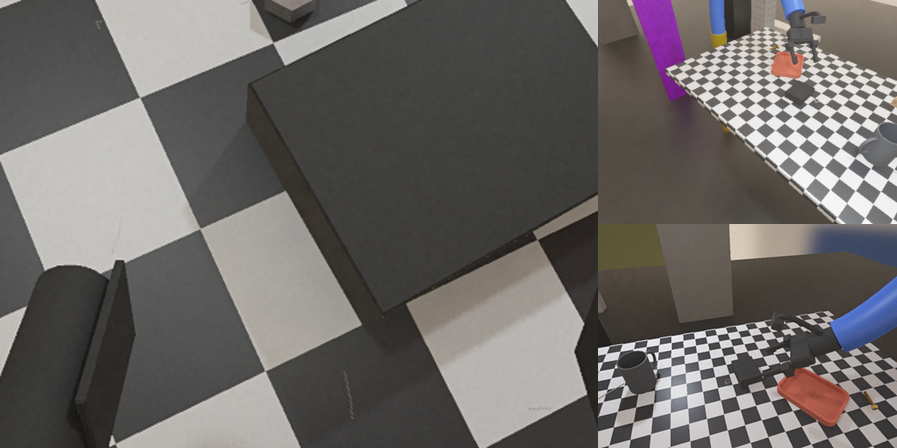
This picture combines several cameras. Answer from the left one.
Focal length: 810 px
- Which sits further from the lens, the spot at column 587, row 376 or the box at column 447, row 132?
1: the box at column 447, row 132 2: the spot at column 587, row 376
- 1
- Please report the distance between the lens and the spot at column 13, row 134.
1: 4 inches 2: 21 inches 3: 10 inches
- 3
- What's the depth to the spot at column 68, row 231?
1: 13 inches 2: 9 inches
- 2
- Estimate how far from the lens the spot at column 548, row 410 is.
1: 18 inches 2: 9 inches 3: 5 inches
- 2
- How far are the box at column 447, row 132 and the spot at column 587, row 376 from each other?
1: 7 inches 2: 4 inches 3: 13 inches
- 2
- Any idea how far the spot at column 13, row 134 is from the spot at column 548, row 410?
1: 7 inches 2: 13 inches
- 1
